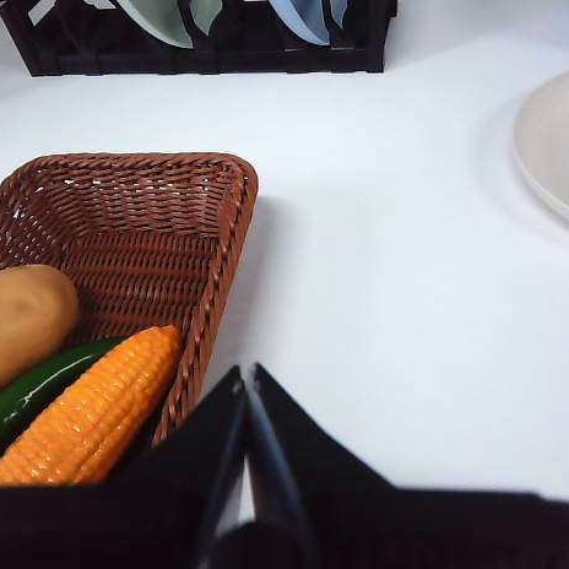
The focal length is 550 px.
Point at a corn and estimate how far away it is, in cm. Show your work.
Pixel: (75, 440)
Opposite edges: (65, 391), (125, 451)
Apparent size = sqrt((125 - 65)^2 + (451 - 391)^2) = 85 px
True size: about 4.5 cm
Distance = focal length * true size / apparent size = 550 * 4.5 / 85 = 29.1 cm
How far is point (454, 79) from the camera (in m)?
0.507
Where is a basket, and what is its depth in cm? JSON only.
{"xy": [144, 228], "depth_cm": 42.9}
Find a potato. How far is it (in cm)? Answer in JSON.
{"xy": [12, 318], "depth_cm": 31.9}
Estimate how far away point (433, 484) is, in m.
0.287
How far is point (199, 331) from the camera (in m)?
0.293
